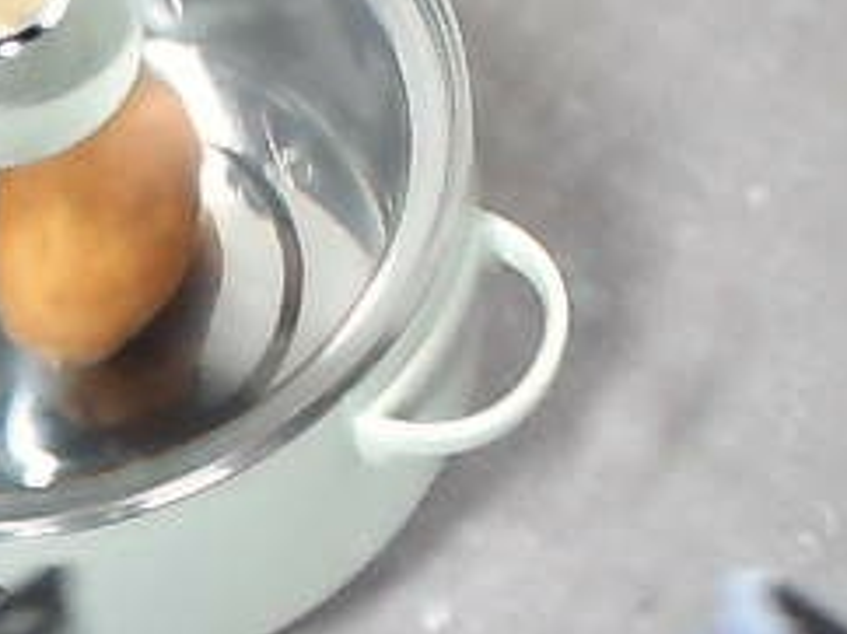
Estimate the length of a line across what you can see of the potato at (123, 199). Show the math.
Physical size ≈ 8.0 cm
Opposite edges: (4, 325), (192, 127)
Size in the image = √((192 - 4)² + (325 - 127)²) = 273 px
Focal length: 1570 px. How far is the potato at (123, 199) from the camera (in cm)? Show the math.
Distance = focal length · physical size / size in the image = 1570 · 8.0 / 273 = 46.0 cm
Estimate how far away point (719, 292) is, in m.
0.55
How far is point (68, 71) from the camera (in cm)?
38.7
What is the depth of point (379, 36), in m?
0.44
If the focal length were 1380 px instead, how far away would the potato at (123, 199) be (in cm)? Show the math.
Distance = focal length · physical size / size in the image = 1380 · 8.0 / 273 = 40.4 cm
